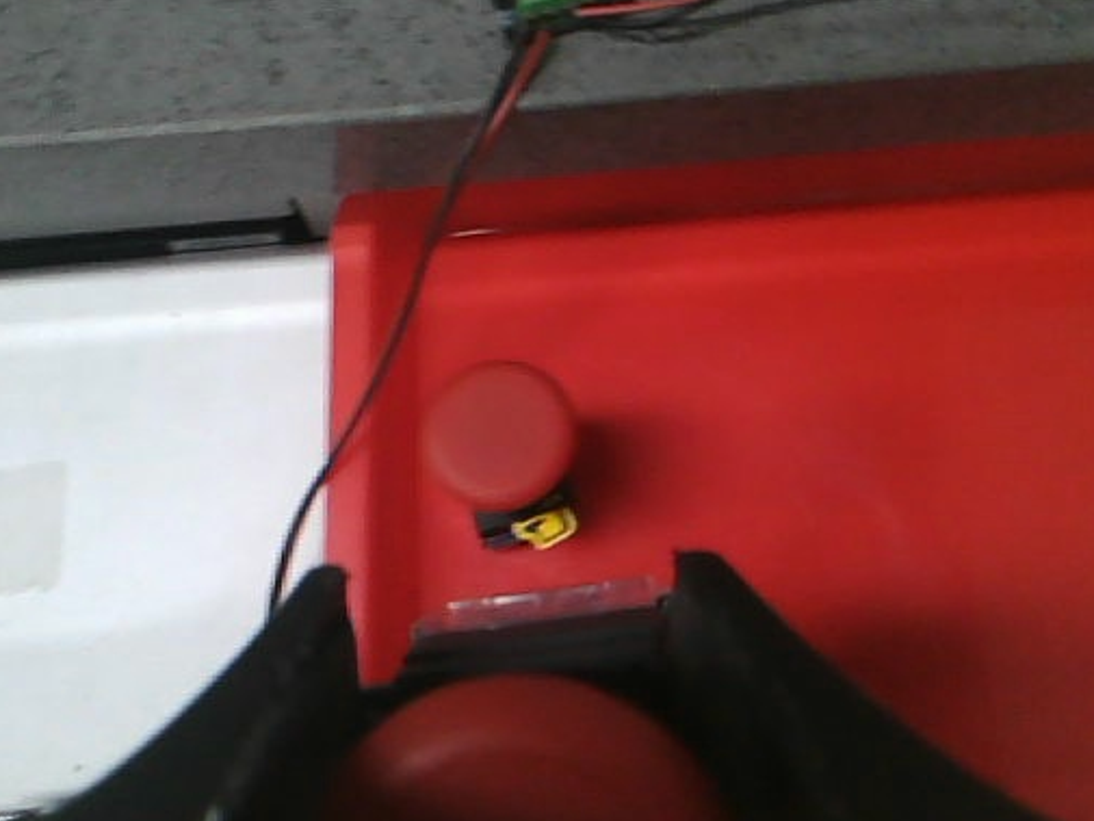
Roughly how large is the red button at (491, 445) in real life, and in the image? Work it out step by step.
True size ≈ 3.7 cm
Edge pixels: (449, 488), (556, 381)
Size in pixels = √((556 - 449)² + (488 - 381)²) = 151 px
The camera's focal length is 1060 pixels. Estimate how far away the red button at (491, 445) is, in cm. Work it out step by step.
Distance = focal length × true size / size in pixels = 1060 × 3.7 / 151 = 26.0 cm
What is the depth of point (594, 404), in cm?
33.6
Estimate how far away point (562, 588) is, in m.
0.295
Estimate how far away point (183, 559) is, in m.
0.338
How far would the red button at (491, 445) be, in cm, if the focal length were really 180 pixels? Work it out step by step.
Distance = focal length × true size / size in pixels = 180 × 3.7 / 151 = 4.4 cm
